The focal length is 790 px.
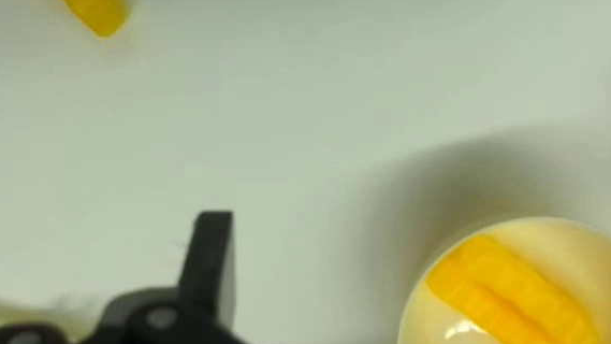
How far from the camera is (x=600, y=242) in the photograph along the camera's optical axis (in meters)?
0.254

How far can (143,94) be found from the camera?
25.9 centimetres

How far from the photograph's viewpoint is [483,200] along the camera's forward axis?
27.2 centimetres

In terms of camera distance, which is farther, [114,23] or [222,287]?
[114,23]

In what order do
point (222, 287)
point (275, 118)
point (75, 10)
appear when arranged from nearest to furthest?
1. point (222, 287)
2. point (75, 10)
3. point (275, 118)

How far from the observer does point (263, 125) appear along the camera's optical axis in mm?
262

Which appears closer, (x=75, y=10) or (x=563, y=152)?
(x=75, y=10)

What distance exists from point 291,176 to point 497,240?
7.2 centimetres

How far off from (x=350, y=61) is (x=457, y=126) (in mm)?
42

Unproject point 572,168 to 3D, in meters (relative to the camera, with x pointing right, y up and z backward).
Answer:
(0.090, 0.002, -0.268)

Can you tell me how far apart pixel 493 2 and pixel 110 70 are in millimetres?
126

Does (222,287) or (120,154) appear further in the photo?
(120,154)

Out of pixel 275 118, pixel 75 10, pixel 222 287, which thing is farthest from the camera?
pixel 275 118

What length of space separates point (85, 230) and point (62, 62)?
59 mm

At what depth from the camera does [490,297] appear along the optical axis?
26.0 centimetres

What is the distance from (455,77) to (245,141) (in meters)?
0.073

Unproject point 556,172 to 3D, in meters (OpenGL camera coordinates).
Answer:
(0.085, 0.000, -0.269)

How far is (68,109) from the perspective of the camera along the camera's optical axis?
0.852 ft

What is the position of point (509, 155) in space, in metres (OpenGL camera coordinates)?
(0.069, 0.006, -0.267)

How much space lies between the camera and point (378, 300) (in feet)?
0.929

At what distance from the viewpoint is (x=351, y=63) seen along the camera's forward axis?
256mm

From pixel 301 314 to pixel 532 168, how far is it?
0.095 m

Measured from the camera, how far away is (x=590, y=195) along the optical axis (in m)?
0.272
